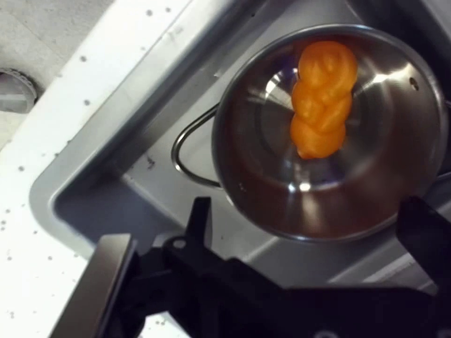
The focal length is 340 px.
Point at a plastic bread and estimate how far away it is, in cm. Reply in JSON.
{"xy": [322, 101], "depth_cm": 18.2}
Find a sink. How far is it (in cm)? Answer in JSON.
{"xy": [101, 201], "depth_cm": 25.0}
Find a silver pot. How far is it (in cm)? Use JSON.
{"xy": [384, 155], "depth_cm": 20.2}
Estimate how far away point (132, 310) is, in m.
0.11
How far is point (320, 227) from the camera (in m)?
0.21
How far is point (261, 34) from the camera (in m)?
0.23
